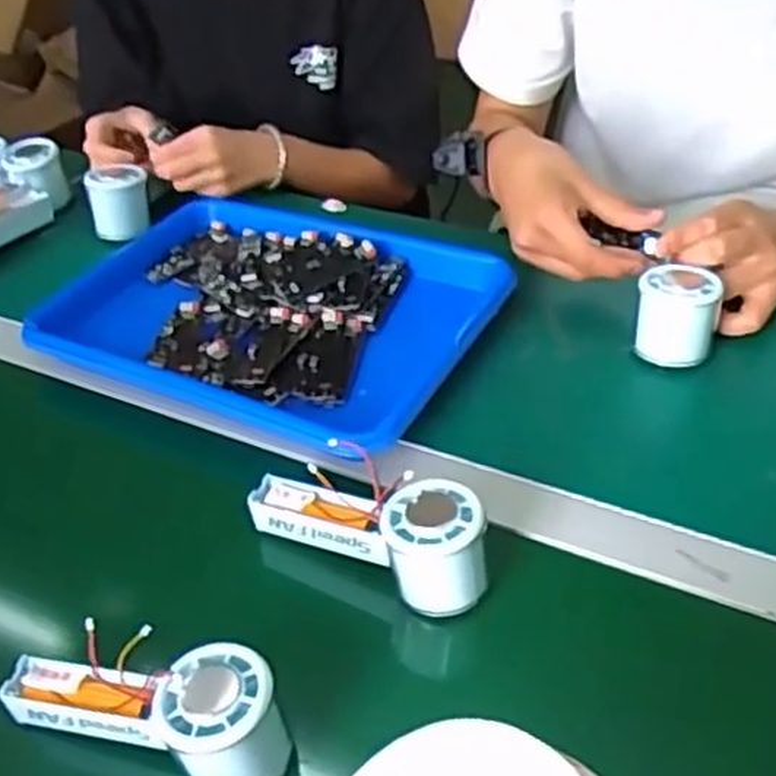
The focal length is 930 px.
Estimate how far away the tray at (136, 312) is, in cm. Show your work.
Edge pixels: (24, 340), (514, 274)
Real size ~ 40.3 cm
Apparent size = sqrt((514 - 24)**2 + (340 - 274)**2) = 494 px
Distance from the camera = focal length * real size / apparent size = 930 * 40.3 / 494 = 75.9 cm
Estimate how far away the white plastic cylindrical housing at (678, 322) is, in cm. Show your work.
Edge pixels: (678, 264), (678, 368)
Real size ~ 7.7 cm
Apparent size = 368 - 264 = 104 px
Distance from the camera = focal length * real size / apparent size = 930 * 7.7 / 104 = 68.9 cm
